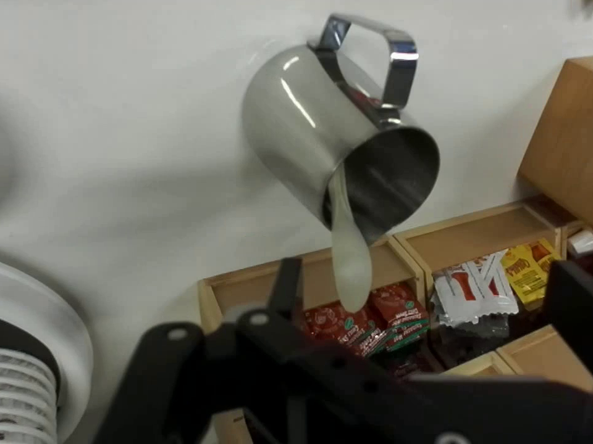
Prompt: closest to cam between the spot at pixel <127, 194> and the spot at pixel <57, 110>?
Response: the spot at pixel <57, 110>

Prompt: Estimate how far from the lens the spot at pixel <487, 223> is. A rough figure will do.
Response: 16 inches

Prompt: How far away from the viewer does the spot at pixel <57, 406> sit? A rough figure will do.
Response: 12 inches

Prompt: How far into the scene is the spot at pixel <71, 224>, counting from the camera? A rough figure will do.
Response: 10 inches

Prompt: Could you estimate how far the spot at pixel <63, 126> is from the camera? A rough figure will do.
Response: 9 inches

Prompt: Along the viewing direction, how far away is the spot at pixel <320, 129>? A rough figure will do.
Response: 8 inches

